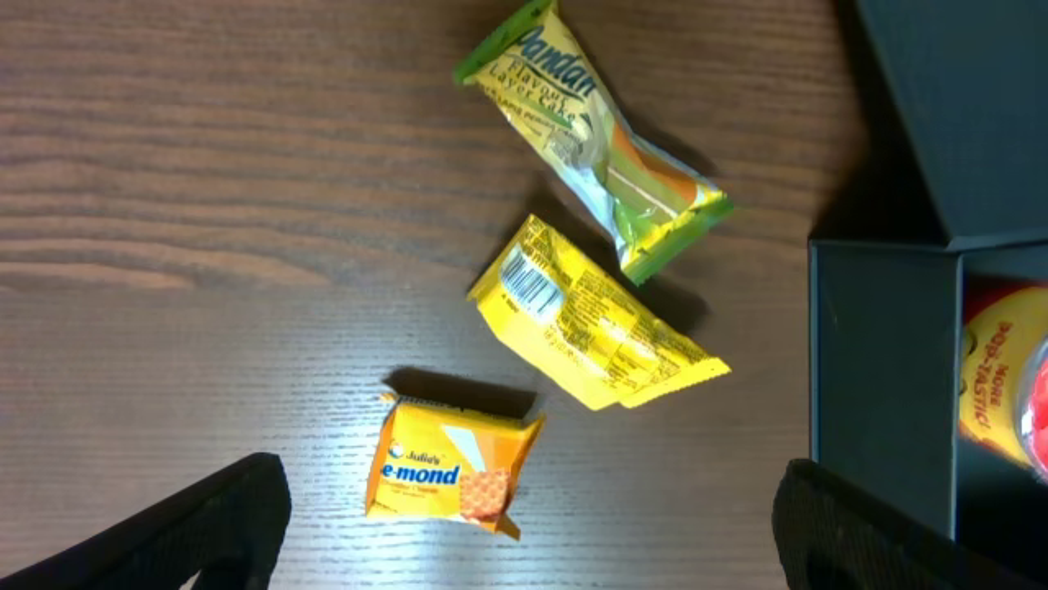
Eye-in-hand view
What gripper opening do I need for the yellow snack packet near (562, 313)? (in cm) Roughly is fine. Best guess: 5 cm.
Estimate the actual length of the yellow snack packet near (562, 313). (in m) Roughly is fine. Around 0.09 m, longest side.
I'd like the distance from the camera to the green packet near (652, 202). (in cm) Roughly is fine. 21 cm.
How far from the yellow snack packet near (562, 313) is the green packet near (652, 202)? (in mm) Somewhere around 58 mm.
